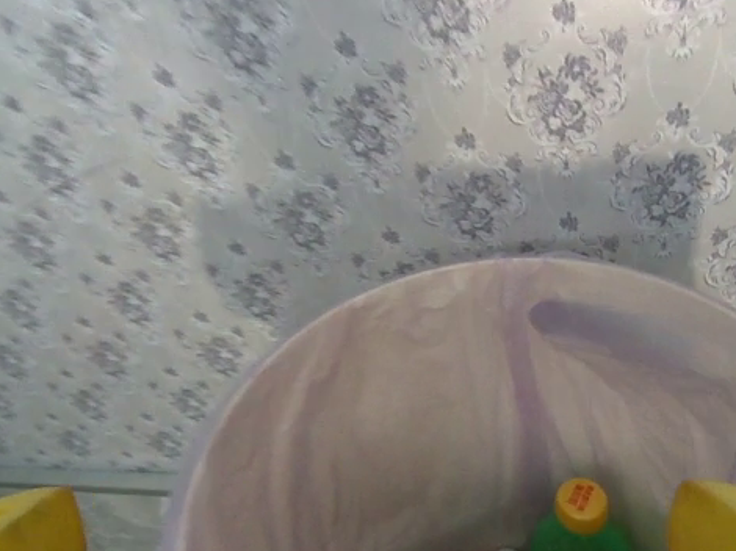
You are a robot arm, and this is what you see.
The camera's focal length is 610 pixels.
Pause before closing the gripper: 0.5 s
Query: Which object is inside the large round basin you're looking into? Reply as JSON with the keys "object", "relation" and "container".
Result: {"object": "bottle", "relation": "in", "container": "basin"}
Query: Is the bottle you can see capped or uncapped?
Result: Capped
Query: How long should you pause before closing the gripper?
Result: 0.5 s
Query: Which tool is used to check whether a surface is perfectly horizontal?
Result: A spirit level
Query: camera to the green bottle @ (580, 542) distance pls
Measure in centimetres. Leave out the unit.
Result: 36.9
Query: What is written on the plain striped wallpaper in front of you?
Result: The wallpaper isn't plain or striped; it has an ornate grey floral pattern, and no writing is visible on it.
